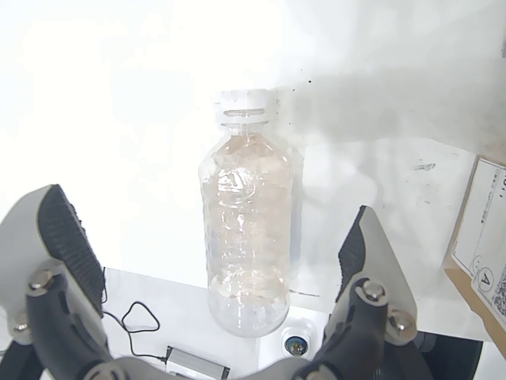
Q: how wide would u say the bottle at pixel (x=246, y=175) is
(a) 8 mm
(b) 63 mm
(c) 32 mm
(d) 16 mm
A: b
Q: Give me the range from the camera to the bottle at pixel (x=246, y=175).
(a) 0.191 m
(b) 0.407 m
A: a
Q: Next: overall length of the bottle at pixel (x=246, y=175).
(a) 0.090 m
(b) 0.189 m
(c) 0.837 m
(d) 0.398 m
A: b
